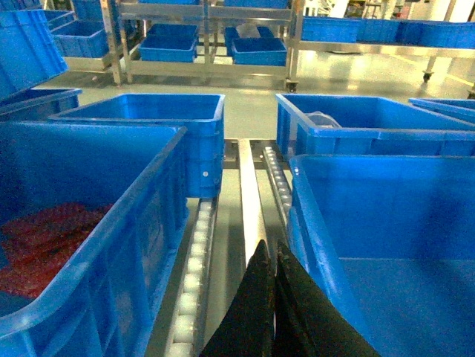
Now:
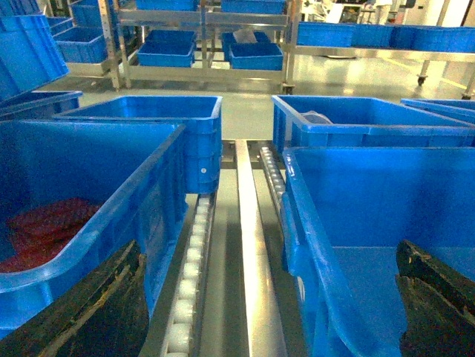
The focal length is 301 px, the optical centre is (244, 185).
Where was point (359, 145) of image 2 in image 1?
[368, 151]
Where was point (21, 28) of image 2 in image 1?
[17, 24]
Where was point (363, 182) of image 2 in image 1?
[373, 192]
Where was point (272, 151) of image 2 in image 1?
[276, 151]
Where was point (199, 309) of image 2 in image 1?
[200, 324]
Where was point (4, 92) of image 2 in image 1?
[2, 90]
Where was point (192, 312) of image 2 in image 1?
[193, 329]
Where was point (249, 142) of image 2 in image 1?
[252, 141]
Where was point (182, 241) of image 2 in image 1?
[183, 249]
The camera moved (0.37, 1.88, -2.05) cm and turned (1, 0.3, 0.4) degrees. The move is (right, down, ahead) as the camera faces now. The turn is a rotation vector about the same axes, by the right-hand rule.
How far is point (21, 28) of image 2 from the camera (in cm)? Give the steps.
Same point in image 1: (17, 24)
Lens distortion: small
Corrected for the turn = (17, 24) rotated by (-1, -0.3, -0.4) degrees = (15, 32)
Disparity in x = 15 − 21 = -6 px, too small to triangulate
Depth ≈ 73.2 cm
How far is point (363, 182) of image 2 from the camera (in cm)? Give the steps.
Same point in image 1: (373, 192)
Lens distortion: small
Corrected for the turn = (373, 192) rotated by (-1, -0.3, -0.4) degrees = (371, 196)
Disparity in y = 196 − 182 = 14 px
Pixels from centre = 196 − 185 = 11 px
Depth = (focal length × move down − pixels from centre × move ahead) ÷ disparity = (301 × 1.88 − 11 × (-2.05)) ÷ 14 = (565.88 − (-22.55)) ÷ 14 = 588.43 ÷ 14 = 42.0 cm
